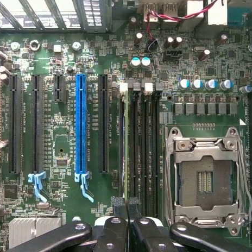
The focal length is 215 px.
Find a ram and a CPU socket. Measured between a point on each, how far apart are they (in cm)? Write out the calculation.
Ram: pixel (122, 144), depth ≈ 20.2 cm
CPU socket: pixel (205, 179), depth ≈ 20.1 cm
Offset in the image plane ≈ 8.5 cm
Depth offset = 20.2 - 20.1 = 0.1 cm
Total distance = sqrt(offset in the image plane^2 + depth offset^2) = sqrt(8.5^2 + 0.1^2) = 8.5 cm
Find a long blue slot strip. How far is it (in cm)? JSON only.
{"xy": [81, 122], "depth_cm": 19.8}
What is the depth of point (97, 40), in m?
0.206
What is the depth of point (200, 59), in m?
0.206
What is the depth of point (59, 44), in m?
0.205
